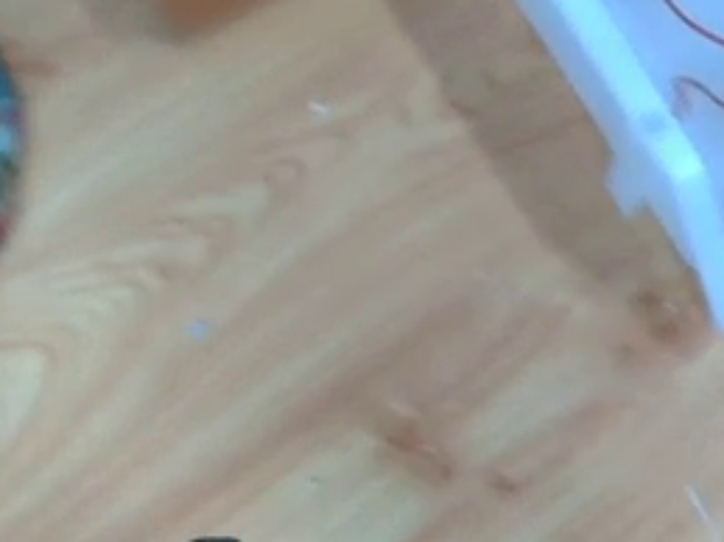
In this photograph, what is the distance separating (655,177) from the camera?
336 mm

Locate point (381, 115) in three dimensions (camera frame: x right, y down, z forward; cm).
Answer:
(0.8, -5.1, 42.0)

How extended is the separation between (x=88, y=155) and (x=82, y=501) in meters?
0.113

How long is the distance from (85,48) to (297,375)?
130 millimetres

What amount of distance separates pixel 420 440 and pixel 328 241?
0.072m

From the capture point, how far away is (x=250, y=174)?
1.379 feet

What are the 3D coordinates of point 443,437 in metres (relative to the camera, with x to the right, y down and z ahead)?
(0.027, 0.054, 0.394)

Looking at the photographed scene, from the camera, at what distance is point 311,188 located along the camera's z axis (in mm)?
417

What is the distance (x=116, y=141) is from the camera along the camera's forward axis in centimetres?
42.7

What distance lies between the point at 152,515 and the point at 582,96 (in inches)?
7.49

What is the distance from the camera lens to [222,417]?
404 mm

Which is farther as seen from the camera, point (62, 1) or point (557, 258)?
point (62, 1)

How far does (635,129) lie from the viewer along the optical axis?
1.086ft

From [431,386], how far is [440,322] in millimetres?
21

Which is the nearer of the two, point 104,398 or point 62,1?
point 104,398

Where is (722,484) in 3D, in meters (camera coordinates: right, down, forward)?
(0.118, 0.069, 0.380)

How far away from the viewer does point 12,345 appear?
0.416 m

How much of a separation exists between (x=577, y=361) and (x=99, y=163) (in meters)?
0.170

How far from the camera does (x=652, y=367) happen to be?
39.1 centimetres

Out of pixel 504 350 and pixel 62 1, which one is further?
pixel 62 1

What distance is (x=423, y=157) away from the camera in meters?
0.415
